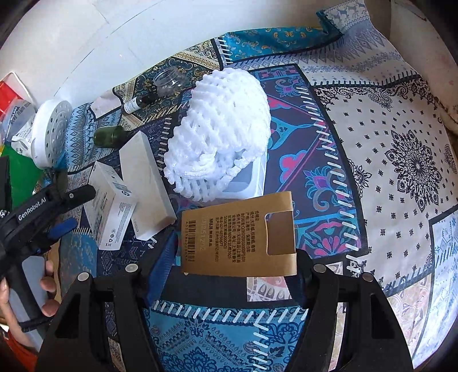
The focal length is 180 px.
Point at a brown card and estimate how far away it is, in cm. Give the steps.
Position in the image: (238, 235)
Opposite edges: (234, 201), (240, 277)
Size in the image = sqrt((240 - 234)^2 + (277 - 201)^2) = 76 px
Actual size: about 3.9 cm
Distance from the camera = focal length * actual size / size in the image = 180 * 3.9 / 76 = 9.2 cm
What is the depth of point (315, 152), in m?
0.154
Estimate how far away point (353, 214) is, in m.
0.122
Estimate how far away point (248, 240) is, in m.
0.083
